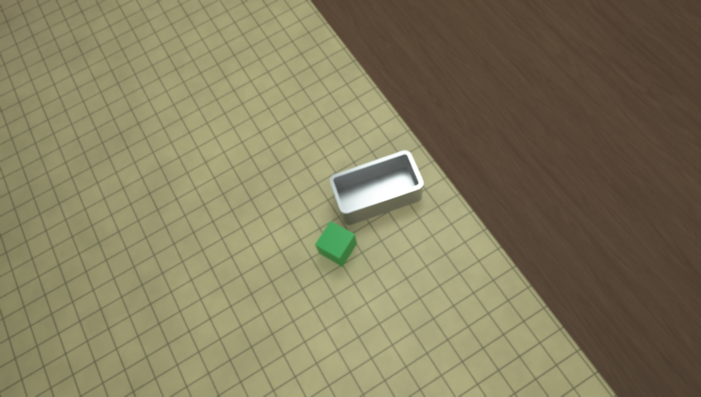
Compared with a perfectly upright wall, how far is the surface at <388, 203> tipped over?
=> 1°
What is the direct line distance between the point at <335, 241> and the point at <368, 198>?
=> 7.8 centimetres
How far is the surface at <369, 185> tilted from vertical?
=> 90°
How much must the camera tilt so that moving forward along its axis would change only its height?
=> 24°
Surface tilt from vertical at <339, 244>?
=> 90°
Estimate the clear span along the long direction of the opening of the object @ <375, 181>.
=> 9.0 centimetres
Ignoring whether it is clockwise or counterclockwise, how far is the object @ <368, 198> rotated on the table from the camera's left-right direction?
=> 18°
